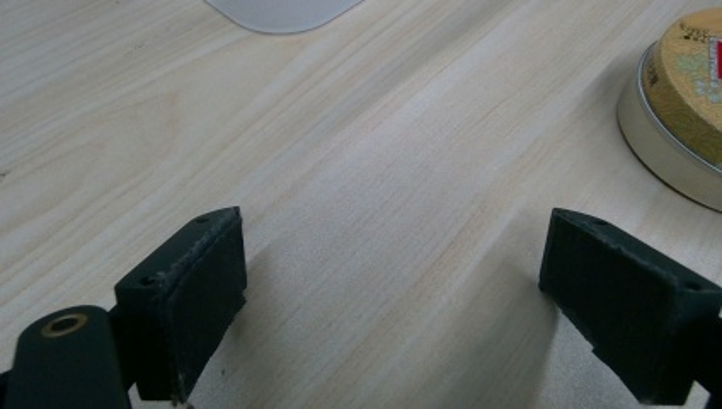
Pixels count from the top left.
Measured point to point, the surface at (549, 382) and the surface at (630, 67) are 5 in apart.
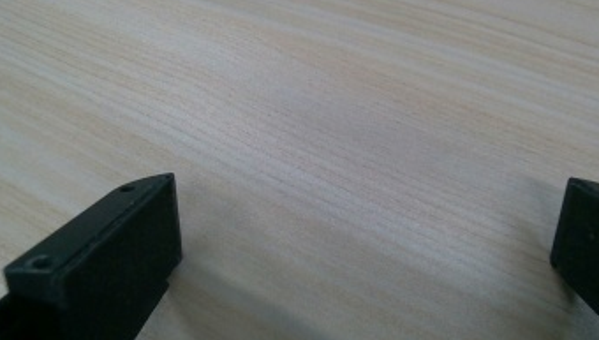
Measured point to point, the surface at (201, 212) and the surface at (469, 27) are 4 in apart.
